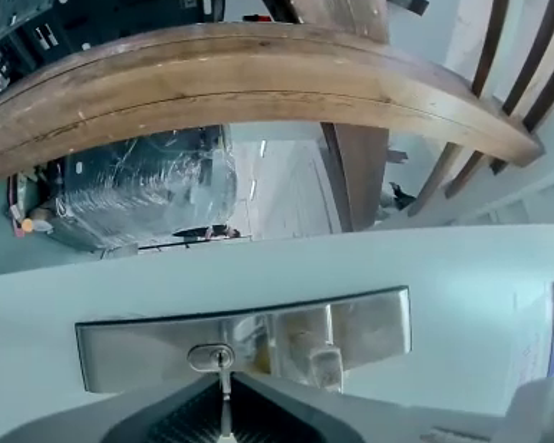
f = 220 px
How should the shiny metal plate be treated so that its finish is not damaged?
Avoid scratching it.

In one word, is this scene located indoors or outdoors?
Indoors

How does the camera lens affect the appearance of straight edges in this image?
They appear curved by wide-angle distortion.

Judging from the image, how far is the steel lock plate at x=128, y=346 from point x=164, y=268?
~8 centimetres

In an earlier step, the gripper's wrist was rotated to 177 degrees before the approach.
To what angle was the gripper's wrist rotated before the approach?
The gripper's wrist was rotated to 177 degrees.

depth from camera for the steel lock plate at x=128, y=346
~13 centimetres

